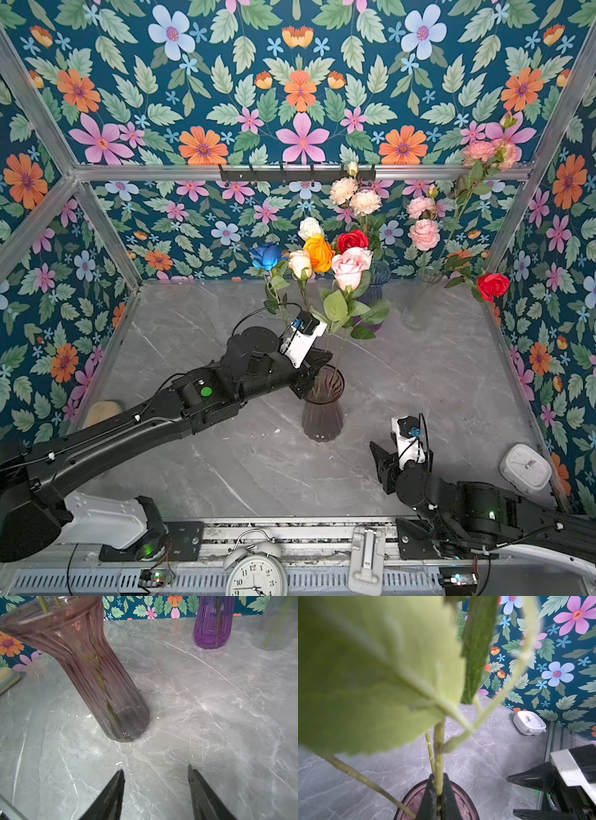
Input: how much to nudge the hand left or right for the purple vase located at (212, 625)
[cm]
Output: It's 16.1 centimeters to the right.
Input: Along the approach direction, how far is the purple vase located at (212, 625) past the fingertips, in cm?
Output: That'd be 34.0 centimeters.
Input: Tell me whether the hand should shift up or down, as the wrist camera sees it, to point at the purple vase located at (212, 625).
Output: Go up to aim at the purple vase located at (212, 625).
